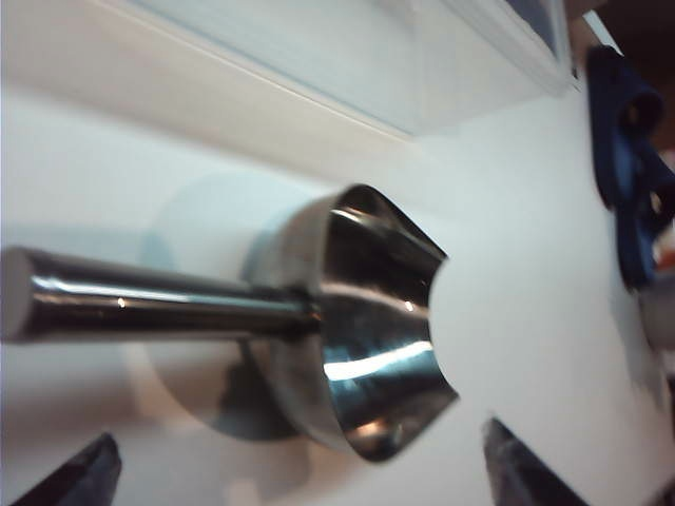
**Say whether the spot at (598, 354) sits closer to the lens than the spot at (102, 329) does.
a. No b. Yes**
a

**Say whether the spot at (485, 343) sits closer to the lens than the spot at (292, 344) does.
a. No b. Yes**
a

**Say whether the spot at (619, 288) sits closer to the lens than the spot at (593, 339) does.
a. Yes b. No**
b

